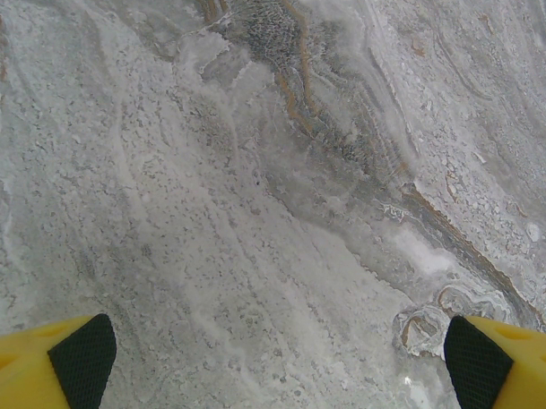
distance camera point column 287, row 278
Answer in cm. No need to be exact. Approx. 14 centimeters.
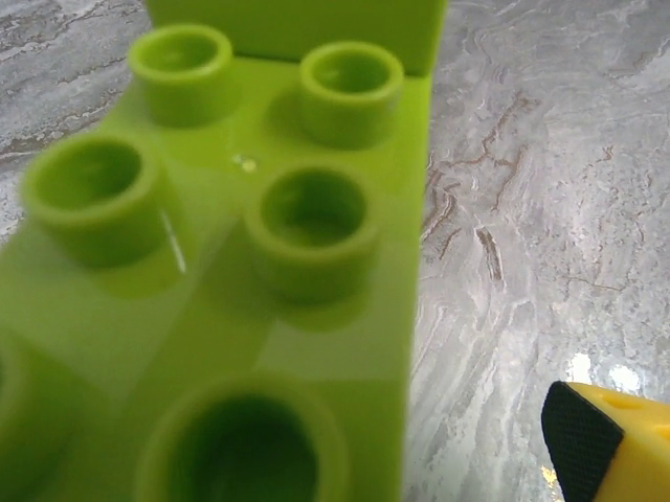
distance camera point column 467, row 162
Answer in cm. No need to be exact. Approx. 19 centimeters.
